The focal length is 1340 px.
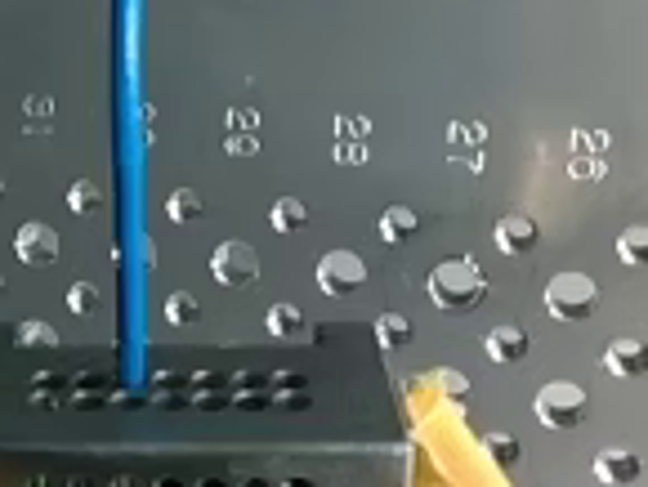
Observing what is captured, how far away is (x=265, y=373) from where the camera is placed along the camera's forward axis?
12.4 cm

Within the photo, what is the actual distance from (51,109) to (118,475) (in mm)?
148

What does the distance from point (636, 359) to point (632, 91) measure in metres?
0.047

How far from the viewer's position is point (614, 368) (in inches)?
9.64

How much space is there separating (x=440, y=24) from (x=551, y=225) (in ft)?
0.131

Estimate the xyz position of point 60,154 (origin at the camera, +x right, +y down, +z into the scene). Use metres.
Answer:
(-0.050, -0.017, 0.253)

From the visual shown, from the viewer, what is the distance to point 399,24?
9.31 inches

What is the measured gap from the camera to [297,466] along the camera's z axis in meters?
0.115

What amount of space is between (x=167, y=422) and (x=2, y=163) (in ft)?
0.494

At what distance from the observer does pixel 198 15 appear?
242 millimetres

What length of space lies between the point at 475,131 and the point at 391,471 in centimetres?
13.0

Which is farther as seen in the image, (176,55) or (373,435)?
(176,55)

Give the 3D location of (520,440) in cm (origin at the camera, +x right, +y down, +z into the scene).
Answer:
(3.5, 3.5, 25.0)

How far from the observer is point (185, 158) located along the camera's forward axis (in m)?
0.249

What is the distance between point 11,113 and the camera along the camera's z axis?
252 mm

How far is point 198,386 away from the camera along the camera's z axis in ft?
0.406

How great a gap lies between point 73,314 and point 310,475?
5.98 inches

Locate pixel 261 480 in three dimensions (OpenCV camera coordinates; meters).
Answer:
(-0.005, 0.020, 0.115)

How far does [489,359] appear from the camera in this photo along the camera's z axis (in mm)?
248
